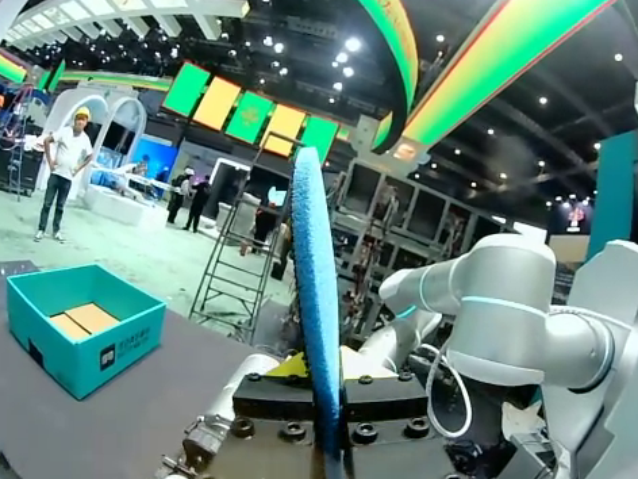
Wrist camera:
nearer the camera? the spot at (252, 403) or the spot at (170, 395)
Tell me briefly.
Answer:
Going with the spot at (252, 403).
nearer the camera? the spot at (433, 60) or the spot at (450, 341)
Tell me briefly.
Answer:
Going with the spot at (450, 341).
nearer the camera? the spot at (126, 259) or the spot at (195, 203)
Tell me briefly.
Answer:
Going with the spot at (126, 259).
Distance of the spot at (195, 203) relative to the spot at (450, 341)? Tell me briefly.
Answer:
I get 6.89 m.
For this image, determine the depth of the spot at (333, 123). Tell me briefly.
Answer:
The spot at (333, 123) sits about 6.74 m away.
